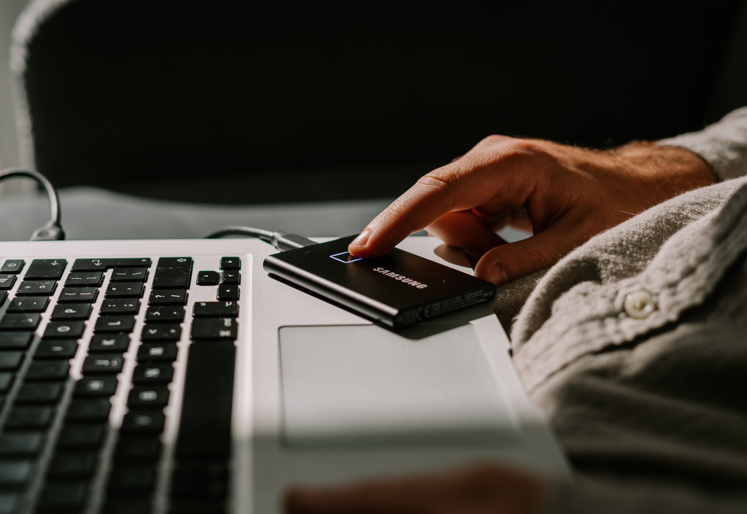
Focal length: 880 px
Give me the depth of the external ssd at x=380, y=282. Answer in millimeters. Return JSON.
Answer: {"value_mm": 343}
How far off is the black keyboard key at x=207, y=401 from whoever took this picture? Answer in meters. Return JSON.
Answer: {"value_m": 0.280}
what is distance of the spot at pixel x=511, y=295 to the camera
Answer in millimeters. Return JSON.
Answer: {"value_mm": 357}
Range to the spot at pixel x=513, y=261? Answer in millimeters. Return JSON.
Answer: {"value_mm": 375}
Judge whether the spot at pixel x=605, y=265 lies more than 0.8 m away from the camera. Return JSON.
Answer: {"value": false}
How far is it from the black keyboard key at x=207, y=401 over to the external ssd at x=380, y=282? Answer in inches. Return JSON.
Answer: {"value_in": 3.6}
